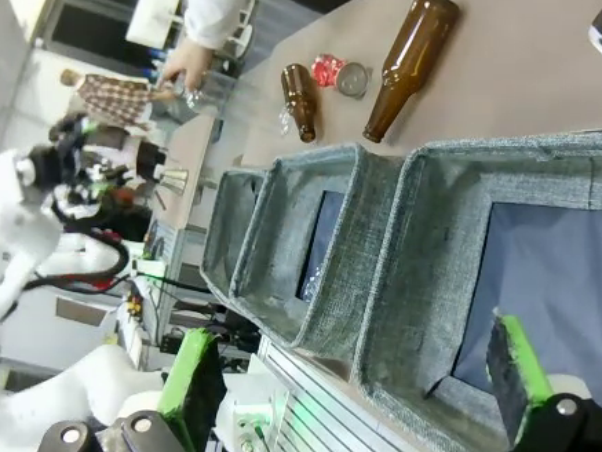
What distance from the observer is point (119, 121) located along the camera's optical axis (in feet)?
15.970

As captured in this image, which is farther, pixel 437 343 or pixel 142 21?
pixel 142 21

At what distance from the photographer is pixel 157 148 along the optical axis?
4.915 m

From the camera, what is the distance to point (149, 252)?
2.649 m

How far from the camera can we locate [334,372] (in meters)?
0.609

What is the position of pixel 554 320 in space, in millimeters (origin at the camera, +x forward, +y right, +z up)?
(337, 189, -73)

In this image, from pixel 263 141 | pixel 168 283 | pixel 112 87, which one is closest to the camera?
pixel 263 141

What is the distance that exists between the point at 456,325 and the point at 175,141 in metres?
2.855

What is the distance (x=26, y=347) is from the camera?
4969mm

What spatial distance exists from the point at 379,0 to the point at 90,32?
523.9 cm

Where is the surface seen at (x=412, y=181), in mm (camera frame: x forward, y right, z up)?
(419, 95, 38)

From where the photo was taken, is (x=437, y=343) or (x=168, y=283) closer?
(x=437, y=343)

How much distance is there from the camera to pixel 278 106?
103.8 centimetres

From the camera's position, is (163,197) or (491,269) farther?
(163,197)

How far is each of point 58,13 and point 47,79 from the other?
2.497ft

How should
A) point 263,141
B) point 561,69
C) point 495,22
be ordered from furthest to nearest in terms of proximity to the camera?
1. point 263,141
2. point 495,22
3. point 561,69

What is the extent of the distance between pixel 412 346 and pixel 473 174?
168mm

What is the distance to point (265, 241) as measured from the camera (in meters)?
0.746

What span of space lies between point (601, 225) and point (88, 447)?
1.140ft

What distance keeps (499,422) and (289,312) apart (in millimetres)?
382

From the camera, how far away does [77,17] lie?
4898mm

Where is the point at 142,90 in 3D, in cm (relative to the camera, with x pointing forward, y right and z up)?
(477.4, -162.5, 135.5)

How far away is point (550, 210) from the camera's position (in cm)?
36.1
